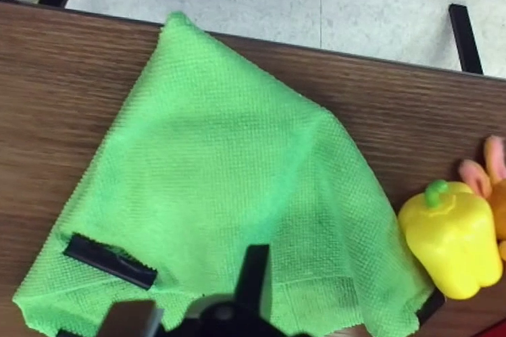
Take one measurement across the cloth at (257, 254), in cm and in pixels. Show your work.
Physical size ≈ 17.8 cm
Endpoints: (91, 162), (405, 336)
Size in the image = sqrt((405 - 91)^2 + (336 - 162)^2) = 359 px
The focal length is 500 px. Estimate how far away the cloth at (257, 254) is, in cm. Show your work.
Distance from the camera = focal length * physical size / size in the image = 500 * 17.8 / 359 = 24.8 cm
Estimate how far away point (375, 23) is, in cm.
88.0
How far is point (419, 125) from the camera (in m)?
0.258
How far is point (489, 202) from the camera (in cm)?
25.2
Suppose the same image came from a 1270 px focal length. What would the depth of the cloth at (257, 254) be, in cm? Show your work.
Distance from the camera = focal length * physical size / size in the image = 1270 * 17.8 / 359 = 63.0 cm
